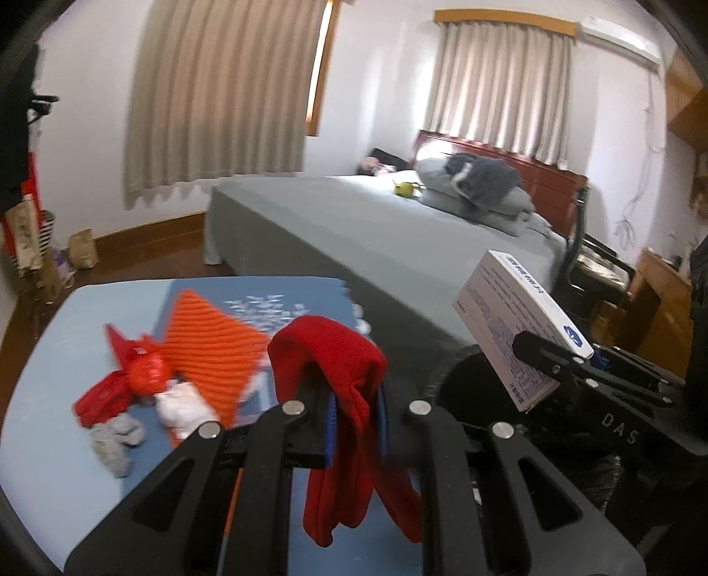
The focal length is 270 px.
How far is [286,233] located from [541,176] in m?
2.168

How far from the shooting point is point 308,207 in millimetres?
1109

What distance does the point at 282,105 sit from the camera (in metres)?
1.813

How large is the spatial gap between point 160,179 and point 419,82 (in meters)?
2.787

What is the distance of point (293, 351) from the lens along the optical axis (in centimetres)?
10.4

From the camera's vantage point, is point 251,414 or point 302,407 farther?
point 251,414

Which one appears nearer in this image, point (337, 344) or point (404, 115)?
point (337, 344)

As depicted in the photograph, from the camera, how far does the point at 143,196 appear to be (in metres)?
1.455

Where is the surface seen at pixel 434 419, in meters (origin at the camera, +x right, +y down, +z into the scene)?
(0.022, 0.037, 0.069)

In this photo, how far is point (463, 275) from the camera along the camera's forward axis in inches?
28.48

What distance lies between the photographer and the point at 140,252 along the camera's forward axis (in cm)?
153.6

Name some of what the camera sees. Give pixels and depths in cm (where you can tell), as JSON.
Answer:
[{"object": "red cloth", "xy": [339, 389], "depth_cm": 8.4}, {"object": "grey bed", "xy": [375, 239], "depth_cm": 87.1}, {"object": "blue table", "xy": [48, 398]}, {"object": "box", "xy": [512, 332], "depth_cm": 15.0}, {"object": "wooden chair", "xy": [593, 261]}, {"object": "red crumpled scrap", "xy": [133, 377], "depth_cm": 20.0}]

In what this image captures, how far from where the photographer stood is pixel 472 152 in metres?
2.201

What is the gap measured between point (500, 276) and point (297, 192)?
4.373 ft

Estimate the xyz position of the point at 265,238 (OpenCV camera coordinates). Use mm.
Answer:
(-372, -212, 1050)

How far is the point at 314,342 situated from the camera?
96mm

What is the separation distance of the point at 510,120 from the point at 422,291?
227.8 cm

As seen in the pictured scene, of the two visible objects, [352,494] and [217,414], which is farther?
[217,414]
